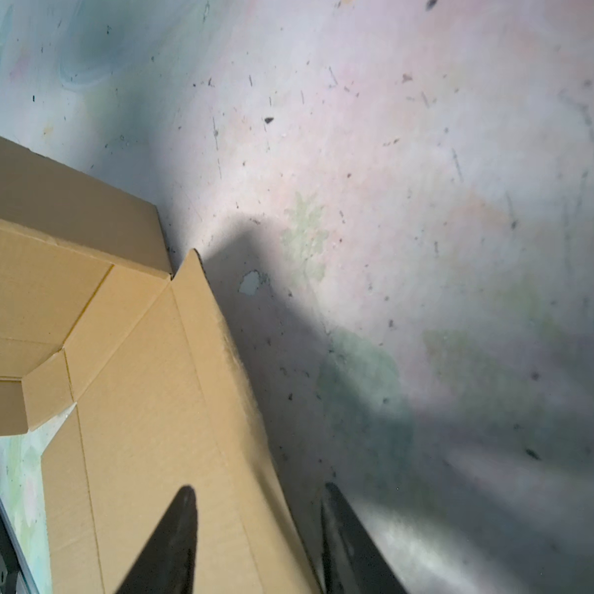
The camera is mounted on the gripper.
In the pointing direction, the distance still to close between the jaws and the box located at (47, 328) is 137mm.
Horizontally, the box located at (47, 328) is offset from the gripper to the left.
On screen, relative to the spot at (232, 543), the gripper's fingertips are higher.
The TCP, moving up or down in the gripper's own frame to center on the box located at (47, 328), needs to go 25mm down.
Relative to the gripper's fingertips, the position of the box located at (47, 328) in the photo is higher.
